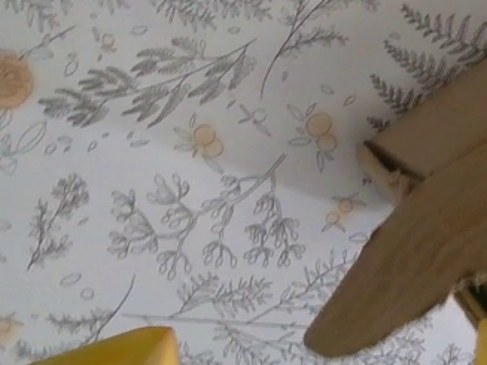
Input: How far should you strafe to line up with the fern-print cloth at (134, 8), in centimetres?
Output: Left by 9.3 cm.
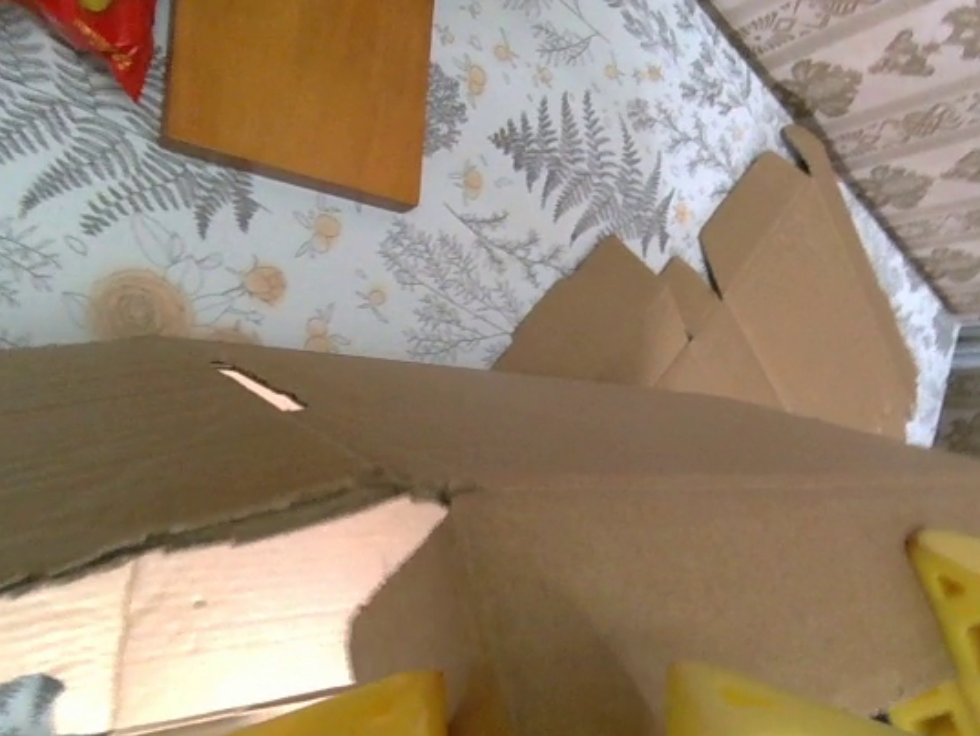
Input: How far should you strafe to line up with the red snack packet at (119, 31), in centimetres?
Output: Left by 16.8 cm.
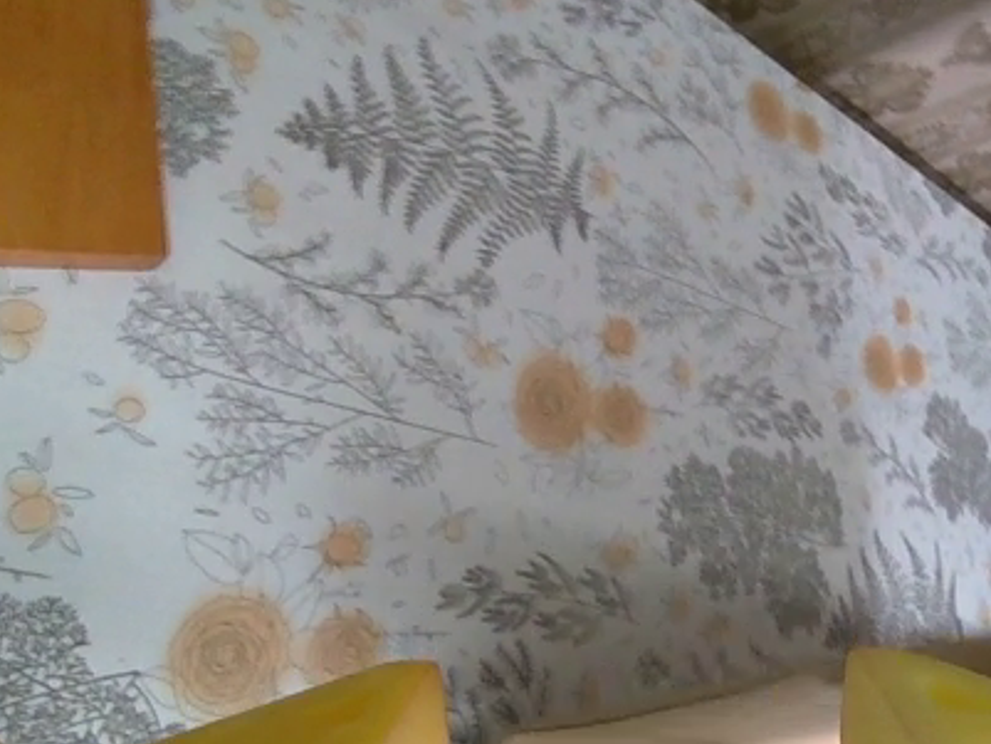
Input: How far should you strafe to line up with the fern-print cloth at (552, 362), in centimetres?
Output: Left by 3.8 cm.
